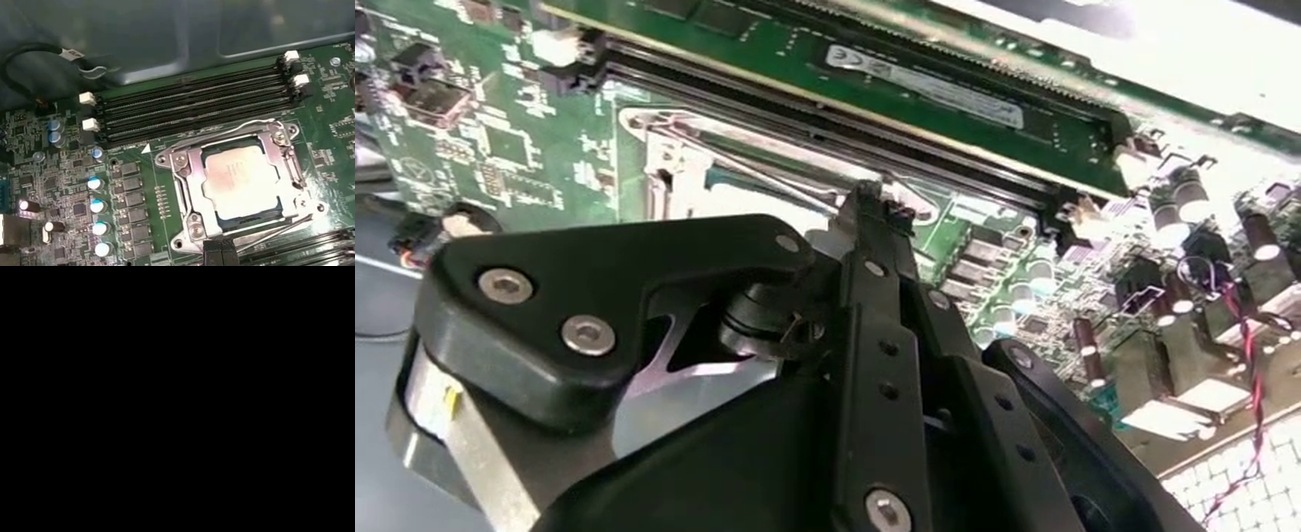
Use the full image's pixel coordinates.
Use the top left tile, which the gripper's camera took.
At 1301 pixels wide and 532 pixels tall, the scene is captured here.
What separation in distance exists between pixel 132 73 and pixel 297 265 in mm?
170

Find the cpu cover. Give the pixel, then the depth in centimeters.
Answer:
(189, 190), 19.6 centimeters

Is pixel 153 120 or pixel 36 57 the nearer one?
pixel 36 57

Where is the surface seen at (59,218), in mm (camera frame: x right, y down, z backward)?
(-75, 55, -199)

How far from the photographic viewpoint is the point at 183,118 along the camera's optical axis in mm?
219

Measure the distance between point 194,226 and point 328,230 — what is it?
3.37 inches

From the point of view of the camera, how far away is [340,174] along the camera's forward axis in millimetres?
197

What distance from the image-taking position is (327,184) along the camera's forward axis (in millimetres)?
195

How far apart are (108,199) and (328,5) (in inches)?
7.61

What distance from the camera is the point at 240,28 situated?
199 millimetres

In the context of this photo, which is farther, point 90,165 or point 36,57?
point 90,165

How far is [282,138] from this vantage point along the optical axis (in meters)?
0.202

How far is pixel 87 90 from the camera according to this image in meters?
0.229

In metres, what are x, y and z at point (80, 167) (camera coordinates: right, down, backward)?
(-0.065, 0.024, -0.211)

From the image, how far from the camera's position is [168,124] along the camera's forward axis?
21.6 cm

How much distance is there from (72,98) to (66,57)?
0.147 feet

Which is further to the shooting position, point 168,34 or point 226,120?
point 226,120

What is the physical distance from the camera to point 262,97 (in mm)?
217
